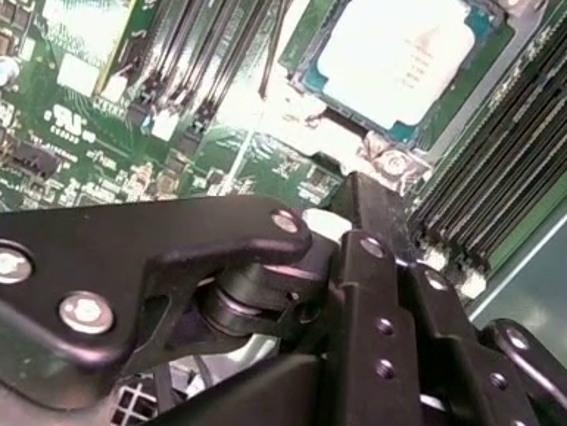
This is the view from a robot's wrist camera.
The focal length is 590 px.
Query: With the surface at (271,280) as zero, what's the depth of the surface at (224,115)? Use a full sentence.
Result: Relative to the surface at (271,280), the surface at (224,115) is further back by 11.9 centimetres.
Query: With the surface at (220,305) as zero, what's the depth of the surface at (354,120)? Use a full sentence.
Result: Relative to the surface at (220,305), the surface at (354,120) is further back by 11.0 centimetres.
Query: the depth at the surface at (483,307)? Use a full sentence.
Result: The camera is separated from the surface at (483,307) by 24.6 centimetres.
